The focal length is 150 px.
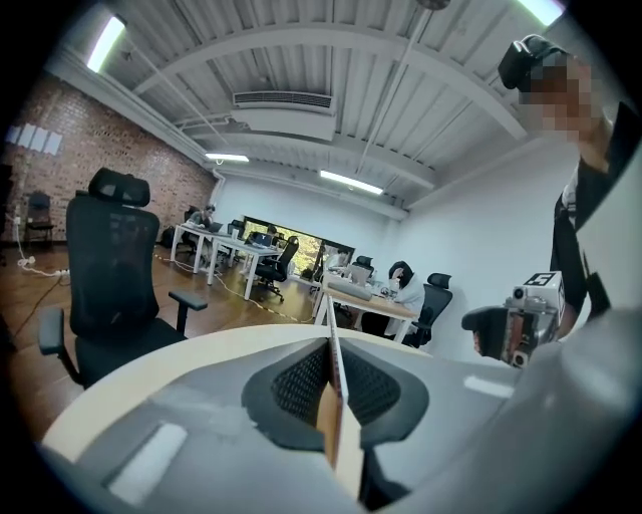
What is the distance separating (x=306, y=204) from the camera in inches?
153.50

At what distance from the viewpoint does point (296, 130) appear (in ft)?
5.764

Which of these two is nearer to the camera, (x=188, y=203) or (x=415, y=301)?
(x=415, y=301)

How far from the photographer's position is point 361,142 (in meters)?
2.009

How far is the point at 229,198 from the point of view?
3874mm

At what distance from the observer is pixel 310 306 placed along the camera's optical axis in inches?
101.51

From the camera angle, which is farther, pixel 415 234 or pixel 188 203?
pixel 188 203

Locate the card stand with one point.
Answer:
[333, 365]

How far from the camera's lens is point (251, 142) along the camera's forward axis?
2.650 m

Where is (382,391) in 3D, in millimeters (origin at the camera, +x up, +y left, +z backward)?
(-73, -32, -68)

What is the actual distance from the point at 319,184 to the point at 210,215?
8.261 feet

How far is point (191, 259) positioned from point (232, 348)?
3.473m

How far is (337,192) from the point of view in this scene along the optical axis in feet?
10.553

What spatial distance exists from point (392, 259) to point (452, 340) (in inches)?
93.56

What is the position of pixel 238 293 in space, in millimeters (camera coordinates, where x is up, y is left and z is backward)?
(-470, 1310, -2085)

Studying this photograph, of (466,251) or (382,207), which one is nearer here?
(466,251)

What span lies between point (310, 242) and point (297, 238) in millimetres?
1553

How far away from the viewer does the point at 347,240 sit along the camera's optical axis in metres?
4.011
